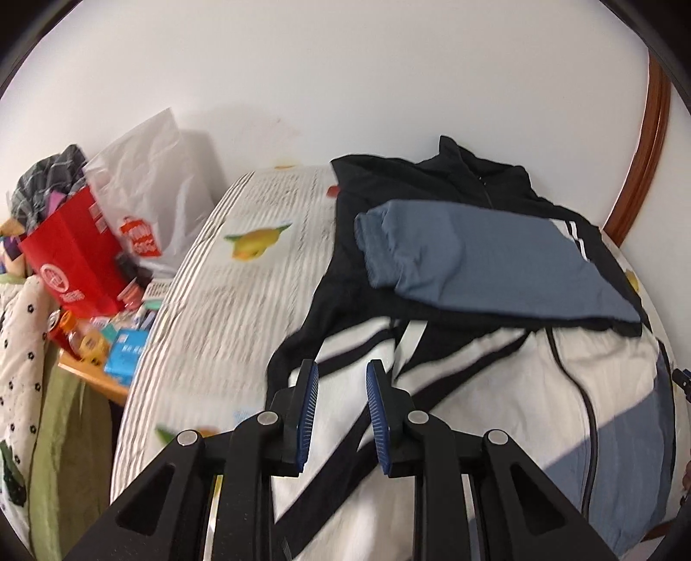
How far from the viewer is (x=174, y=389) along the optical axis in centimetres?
18.4

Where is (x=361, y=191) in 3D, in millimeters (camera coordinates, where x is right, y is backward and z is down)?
(24, -320, -138)

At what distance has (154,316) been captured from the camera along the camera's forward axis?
0.421 meters

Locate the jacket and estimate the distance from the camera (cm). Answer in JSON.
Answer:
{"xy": [497, 389], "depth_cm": 17.1}

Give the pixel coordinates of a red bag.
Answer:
(74, 255)

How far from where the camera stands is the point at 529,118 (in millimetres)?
319

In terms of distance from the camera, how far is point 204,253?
28.9cm

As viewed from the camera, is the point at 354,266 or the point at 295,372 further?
the point at 354,266

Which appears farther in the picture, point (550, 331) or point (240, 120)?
point (240, 120)

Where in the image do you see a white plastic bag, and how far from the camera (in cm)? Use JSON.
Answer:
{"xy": [156, 194], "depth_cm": 34.4}

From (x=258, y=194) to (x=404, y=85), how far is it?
0.985 feet

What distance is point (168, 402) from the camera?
175 millimetres

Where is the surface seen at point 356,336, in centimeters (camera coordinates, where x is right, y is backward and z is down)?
(1.1, -20.6, 2.9)

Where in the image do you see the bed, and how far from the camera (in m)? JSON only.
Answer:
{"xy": [225, 302], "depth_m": 0.243}

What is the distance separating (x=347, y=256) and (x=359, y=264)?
0.019 meters

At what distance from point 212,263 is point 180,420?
7.00 inches

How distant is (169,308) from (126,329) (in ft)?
0.715

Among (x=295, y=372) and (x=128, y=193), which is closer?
(x=295, y=372)

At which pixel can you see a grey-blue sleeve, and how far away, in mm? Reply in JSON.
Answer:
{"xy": [484, 263], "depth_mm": 247}

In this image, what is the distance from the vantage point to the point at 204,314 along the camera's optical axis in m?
0.233

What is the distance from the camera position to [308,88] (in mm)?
328

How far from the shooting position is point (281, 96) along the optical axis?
1.107ft
